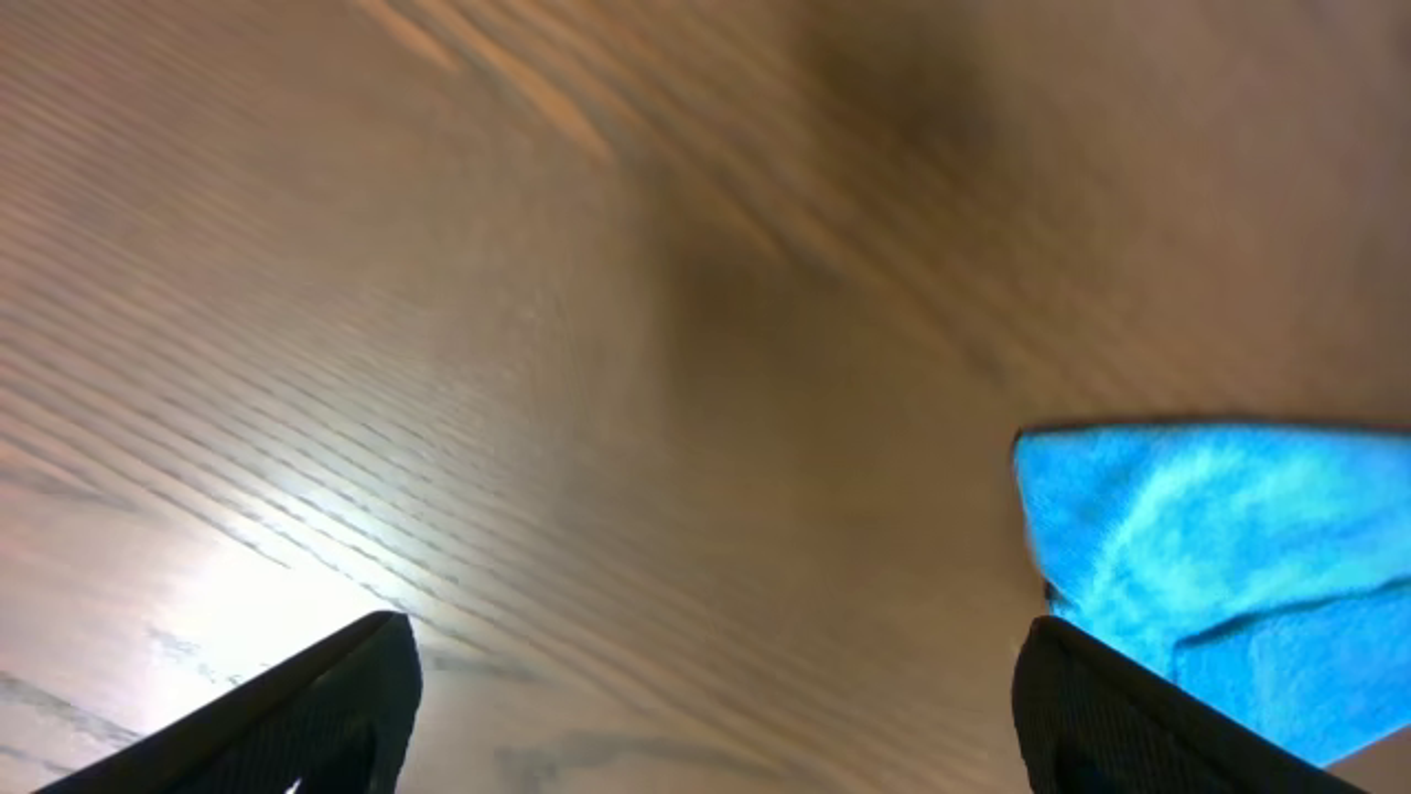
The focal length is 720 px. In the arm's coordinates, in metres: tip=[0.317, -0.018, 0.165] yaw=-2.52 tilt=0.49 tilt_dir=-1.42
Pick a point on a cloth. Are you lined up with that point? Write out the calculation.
Cloth: pixel (1222, 530)
Spot straight below the gripper: (597, 478)
Offset right in the picture ≈ 0.278 m
Offset up in the picture ≈ -0.029 m
Picture right, in the arm's axes = (cos(yaw), sin(yaw)) = (cos(-2.52), sin(-2.52)) = (-0.813, -0.582)
Picture up, in the arm's axes = (-sin(yaw), cos(yaw)) = (0.582, -0.813)
Move = offset right × picture right + offset up × picture up = 0.278 × (-0.813, -0.582) + (-0.029) × (0.582, -0.813) = (-0.243, -0.138) m
New position = tip + move = (0.317, -0.018) + (-0.243, -0.138) = (0.074, -0.156) m
Length of the move = √((-0.243)² + (-0.138)²) = 0.279 m
Lined up (within 0.02 m)? 0.279 ≥ 0.02, so no
